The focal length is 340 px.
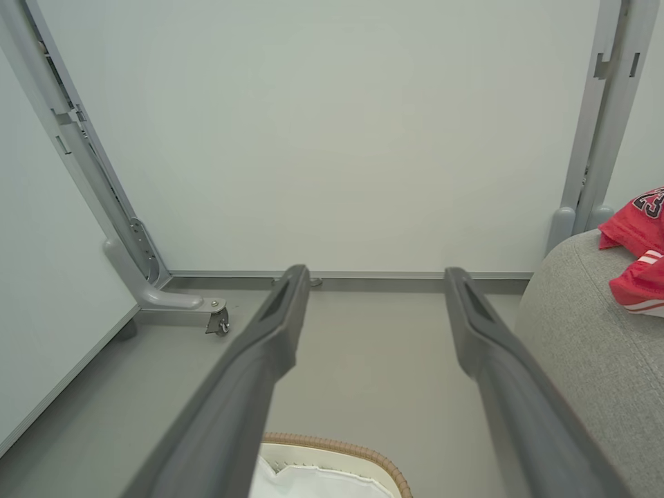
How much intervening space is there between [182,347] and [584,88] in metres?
0.917

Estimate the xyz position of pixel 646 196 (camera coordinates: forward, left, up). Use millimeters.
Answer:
(306, -311, 54)

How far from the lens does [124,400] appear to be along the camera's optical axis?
666 millimetres

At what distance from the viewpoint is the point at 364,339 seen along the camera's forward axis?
0.714m

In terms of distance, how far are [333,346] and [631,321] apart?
1.784 feet

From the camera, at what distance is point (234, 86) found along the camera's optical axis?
0.645 meters

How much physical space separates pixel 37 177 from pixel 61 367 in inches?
13.40

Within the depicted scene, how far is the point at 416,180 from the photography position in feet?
2.133

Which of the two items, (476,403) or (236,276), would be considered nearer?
(476,403)

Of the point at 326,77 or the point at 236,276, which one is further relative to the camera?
the point at 236,276

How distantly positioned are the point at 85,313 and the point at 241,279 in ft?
1.122

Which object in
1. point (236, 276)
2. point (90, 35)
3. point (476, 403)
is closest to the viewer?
point (476, 403)

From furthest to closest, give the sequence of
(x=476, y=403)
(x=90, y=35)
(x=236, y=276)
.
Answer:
(x=236, y=276), (x=90, y=35), (x=476, y=403)

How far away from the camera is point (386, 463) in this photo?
364 mm

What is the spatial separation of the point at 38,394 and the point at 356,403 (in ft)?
1.788

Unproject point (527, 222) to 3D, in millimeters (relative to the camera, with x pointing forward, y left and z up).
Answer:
(626, -376, 53)

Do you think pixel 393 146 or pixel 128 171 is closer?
pixel 393 146

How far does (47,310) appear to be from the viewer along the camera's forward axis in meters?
0.621

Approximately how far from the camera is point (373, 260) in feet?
2.494

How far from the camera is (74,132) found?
707mm

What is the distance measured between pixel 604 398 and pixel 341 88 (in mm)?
576

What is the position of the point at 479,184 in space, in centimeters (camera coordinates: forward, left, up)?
(62.1, -27.6, 12.2)

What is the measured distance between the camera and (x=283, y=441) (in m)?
0.403
